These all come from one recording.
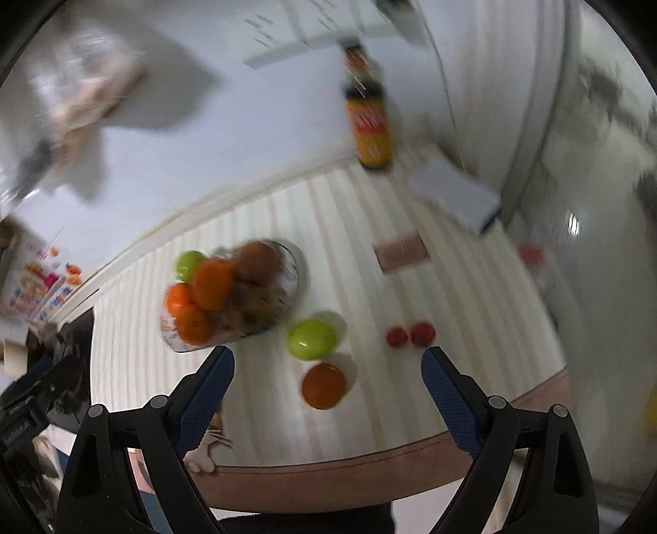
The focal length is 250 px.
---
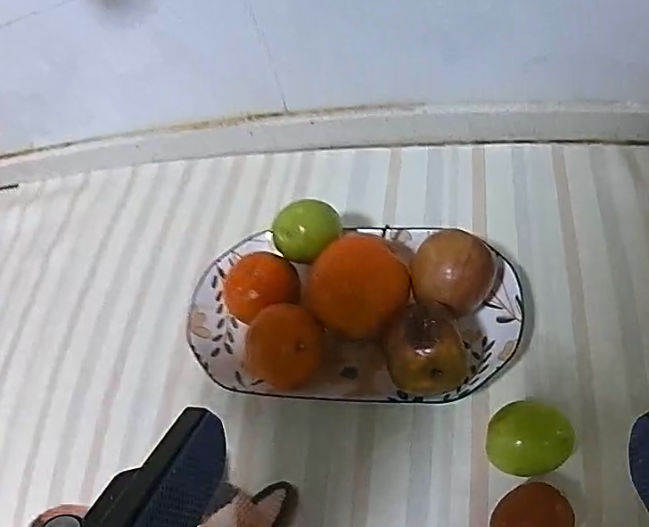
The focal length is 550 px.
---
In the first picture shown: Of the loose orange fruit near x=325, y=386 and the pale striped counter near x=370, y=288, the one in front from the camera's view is the loose orange fruit.
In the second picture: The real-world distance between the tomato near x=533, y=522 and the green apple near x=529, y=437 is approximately 6 cm.
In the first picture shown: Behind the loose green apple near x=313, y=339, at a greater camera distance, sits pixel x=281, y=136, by 10 cm.
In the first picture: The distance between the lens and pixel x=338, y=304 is 35 cm.
